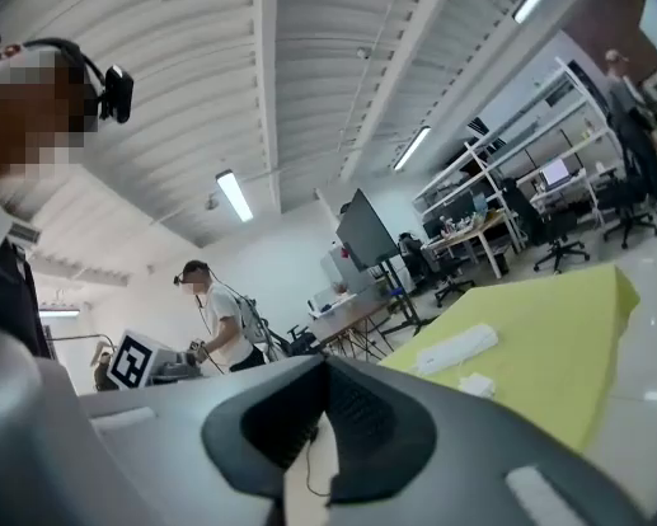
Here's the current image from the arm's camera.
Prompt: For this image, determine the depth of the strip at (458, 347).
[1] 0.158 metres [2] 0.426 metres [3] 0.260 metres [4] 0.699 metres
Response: [2] 0.426 metres

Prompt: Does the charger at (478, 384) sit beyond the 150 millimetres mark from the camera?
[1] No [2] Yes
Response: [2] Yes

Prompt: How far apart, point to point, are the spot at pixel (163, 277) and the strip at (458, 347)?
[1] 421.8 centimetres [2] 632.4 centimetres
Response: [1] 421.8 centimetres

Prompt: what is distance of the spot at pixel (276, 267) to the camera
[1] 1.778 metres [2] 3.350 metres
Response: [2] 3.350 metres

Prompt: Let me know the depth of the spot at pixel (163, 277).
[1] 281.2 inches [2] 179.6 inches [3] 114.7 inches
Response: [3] 114.7 inches

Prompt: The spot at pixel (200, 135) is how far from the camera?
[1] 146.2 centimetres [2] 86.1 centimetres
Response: [1] 146.2 centimetres

